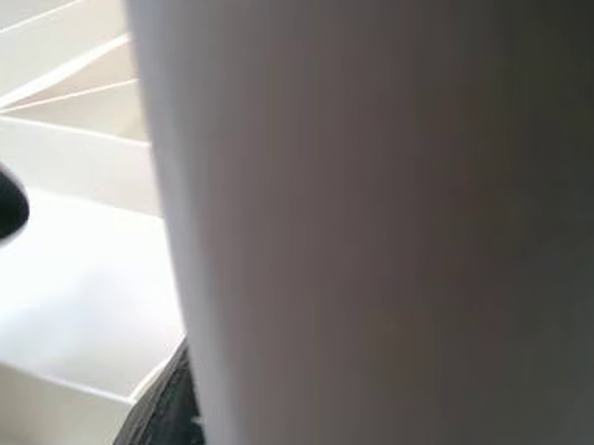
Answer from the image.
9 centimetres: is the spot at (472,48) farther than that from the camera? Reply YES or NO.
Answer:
NO
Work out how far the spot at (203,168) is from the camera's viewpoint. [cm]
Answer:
6.1 centimetres
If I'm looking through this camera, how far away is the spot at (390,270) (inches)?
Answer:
2.2 inches
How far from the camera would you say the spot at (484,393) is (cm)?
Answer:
5.8 centimetres
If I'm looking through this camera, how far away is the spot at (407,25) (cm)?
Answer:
4.8 centimetres
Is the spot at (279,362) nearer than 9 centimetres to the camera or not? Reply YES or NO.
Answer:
YES
